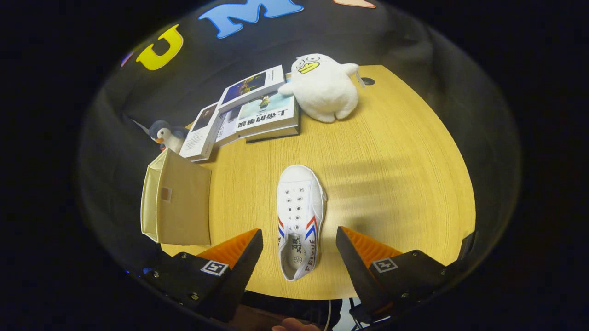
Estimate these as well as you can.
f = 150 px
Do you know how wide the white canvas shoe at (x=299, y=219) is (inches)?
Something like 2.9 inches.
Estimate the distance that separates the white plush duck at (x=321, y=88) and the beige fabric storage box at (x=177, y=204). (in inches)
Somewhere around 17.8 inches.
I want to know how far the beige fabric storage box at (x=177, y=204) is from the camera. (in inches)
The beige fabric storage box at (x=177, y=204) sits about 10.8 inches away.
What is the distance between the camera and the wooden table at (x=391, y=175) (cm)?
Roughly 26.3 centimetres.
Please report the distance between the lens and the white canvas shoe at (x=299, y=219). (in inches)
Roughly 9.3 inches.
